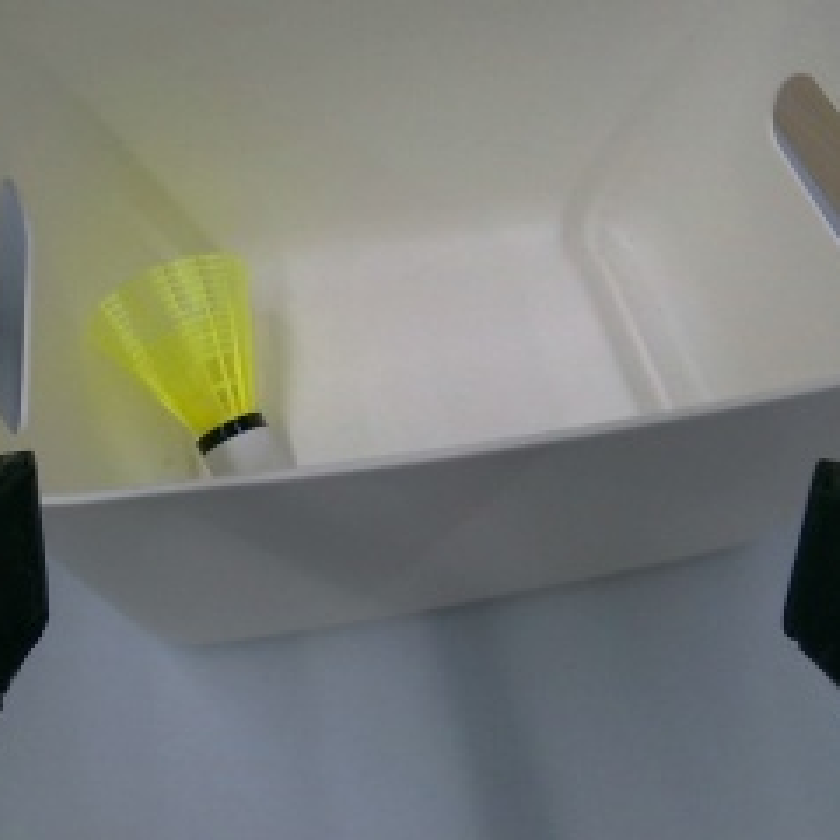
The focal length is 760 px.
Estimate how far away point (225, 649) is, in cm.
26.4
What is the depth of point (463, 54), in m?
0.277
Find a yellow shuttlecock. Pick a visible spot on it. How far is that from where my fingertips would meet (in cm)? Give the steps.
Where the fingertips would meet: at (397, 478), depth ≈ 11.2 cm
Yellow shuttlecock: at (194, 358), depth ≈ 27.3 cm
Forward = object depth - fingertip depth = 27.3 - 11.2 = 16.1 cm
Right of the fingertips ≈ -6.0 cm
Down from the fingertips ≈ -3.1 cm
Distance = sqrt(forward^2 + right^2 + down^2) = sqrt(16.1^2 + (-6.0)^2 + (-3.1)^2) = 17.5 cm
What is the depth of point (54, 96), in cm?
24.3
